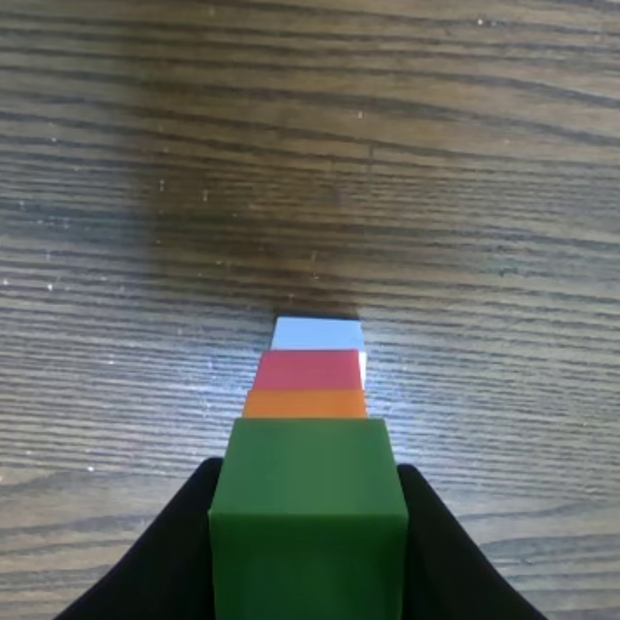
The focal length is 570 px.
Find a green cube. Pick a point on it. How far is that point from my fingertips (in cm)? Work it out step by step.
Where the fingertips would meet: at (307, 494), depth: about 9.9 cm
Green cube: at (310, 514), depth: about 7.6 cm
Ahead = object depth - fingertip depth = 7.6 - 9.9 = -2.3 cm
Right of the fingertips: about 0.0 cm
Down from the fingertips: about -0.4 cm
Distance = sqrt(ahead^2 + right^2 + down^2) = sqrt((-2.3)^2 + 0.0^2 + (-0.4)^2) = 2.3 cm
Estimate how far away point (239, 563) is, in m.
0.078
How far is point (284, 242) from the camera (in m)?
0.170
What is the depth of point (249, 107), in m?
0.158
